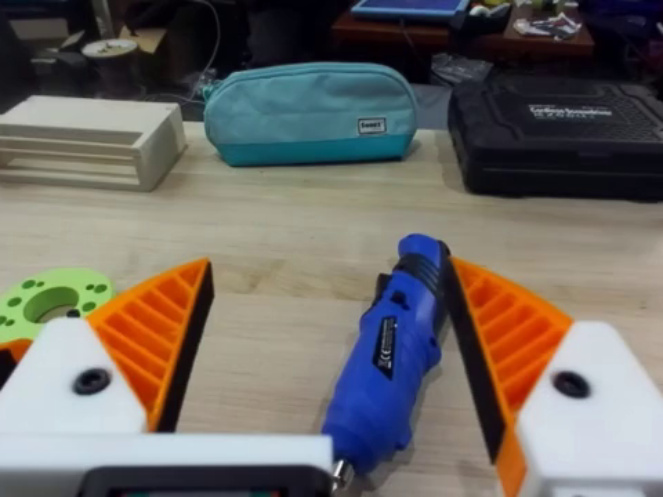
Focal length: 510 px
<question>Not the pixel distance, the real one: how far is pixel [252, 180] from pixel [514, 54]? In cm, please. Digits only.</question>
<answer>105.3</answer>
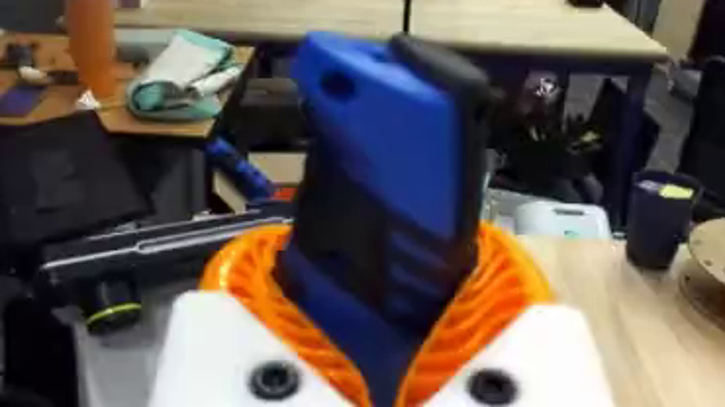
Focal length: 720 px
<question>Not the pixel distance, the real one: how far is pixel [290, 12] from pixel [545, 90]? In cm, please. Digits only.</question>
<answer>113.9</answer>
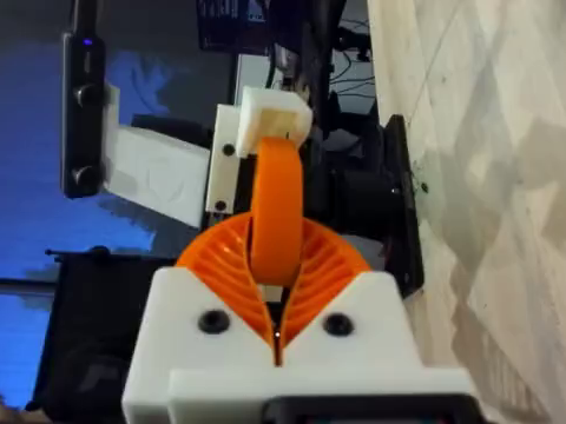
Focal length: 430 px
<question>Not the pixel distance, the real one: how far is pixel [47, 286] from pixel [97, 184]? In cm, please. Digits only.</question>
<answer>218.0</answer>
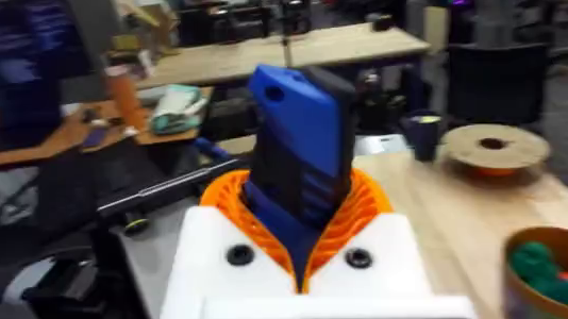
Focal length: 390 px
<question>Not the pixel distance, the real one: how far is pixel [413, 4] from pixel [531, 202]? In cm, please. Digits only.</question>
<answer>464.1</answer>
